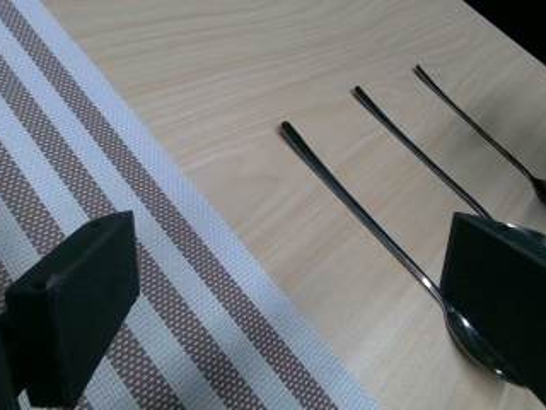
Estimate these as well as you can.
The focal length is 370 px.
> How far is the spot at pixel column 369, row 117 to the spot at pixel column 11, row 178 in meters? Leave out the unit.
0.219
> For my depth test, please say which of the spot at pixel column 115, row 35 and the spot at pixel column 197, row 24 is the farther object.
spot at pixel column 197, row 24
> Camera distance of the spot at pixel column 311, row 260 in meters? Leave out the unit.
0.181
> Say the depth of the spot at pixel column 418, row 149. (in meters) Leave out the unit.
0.269
